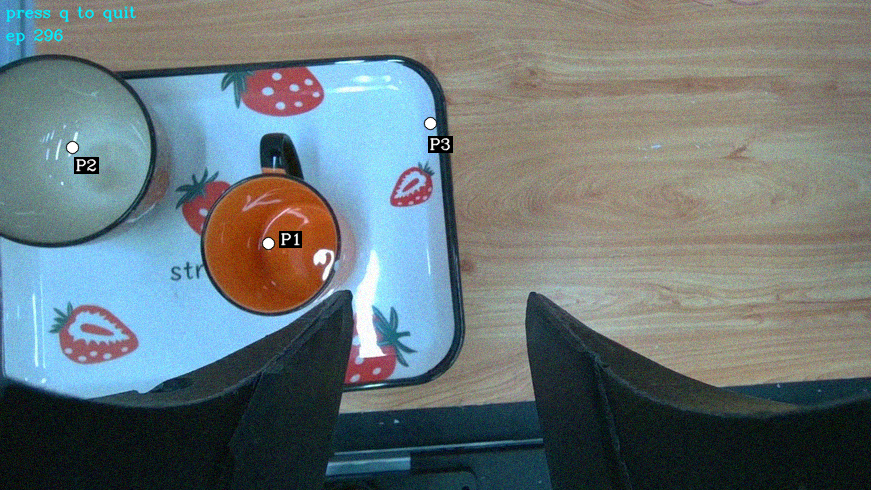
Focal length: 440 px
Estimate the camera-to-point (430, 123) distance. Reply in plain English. Around 14.5 inches.
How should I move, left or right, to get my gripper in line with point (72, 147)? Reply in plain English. That's left.
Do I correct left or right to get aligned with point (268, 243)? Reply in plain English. Should be left.
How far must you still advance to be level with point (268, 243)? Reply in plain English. Looks like 5.8 inches.
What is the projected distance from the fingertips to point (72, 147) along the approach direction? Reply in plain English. 7.5 inches forward.
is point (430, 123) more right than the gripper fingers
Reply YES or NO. NO.
